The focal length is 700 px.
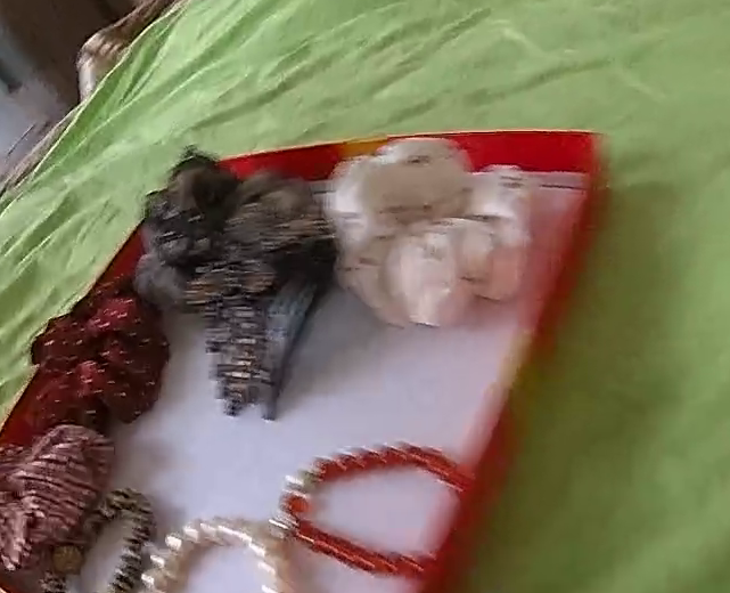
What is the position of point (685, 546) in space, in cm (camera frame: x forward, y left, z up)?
(17.4, -9.1, -6.9)

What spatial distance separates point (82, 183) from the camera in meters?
0.545

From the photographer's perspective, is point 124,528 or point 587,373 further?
point 124,528

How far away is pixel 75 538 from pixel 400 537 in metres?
0.156

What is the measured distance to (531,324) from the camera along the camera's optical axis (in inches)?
8.89

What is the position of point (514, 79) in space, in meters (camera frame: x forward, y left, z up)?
(0.391, -0.083, 0.129)

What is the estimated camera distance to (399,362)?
26.8 cm

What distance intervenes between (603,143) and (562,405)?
15.0cm

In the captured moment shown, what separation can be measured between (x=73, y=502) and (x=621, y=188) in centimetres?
27.6

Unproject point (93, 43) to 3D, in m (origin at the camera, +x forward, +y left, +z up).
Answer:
(0.796, 0.340, 0.327)

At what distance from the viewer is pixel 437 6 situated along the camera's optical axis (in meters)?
0.513

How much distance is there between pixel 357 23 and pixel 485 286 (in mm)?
359

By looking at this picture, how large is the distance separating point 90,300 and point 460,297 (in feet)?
0.661

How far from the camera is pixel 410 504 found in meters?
0.222

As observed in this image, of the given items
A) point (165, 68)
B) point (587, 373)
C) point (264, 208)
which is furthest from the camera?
point (165, 68)

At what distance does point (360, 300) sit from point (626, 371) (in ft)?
0.392

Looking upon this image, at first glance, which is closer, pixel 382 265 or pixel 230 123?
pixel 382 265

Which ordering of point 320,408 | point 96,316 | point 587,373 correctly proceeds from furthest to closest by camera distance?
point 96,316
point 320,408
point 587,373

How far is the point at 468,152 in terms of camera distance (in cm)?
32.2

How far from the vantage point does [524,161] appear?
31.0 cm

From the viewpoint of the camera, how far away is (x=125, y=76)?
0.696 m

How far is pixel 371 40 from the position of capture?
1.695 feet

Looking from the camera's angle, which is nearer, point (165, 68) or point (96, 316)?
point (96, 316)
